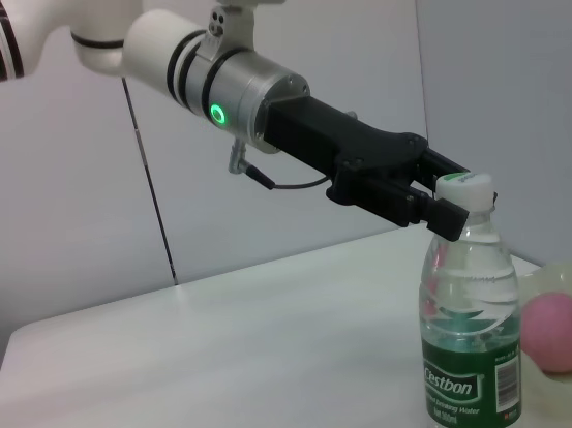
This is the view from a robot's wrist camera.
- How far off is the white cap from whoever took this picture?
- 35.6 centimeters
- How far does the white cap extend at its longest?
- 3.2 centimeters
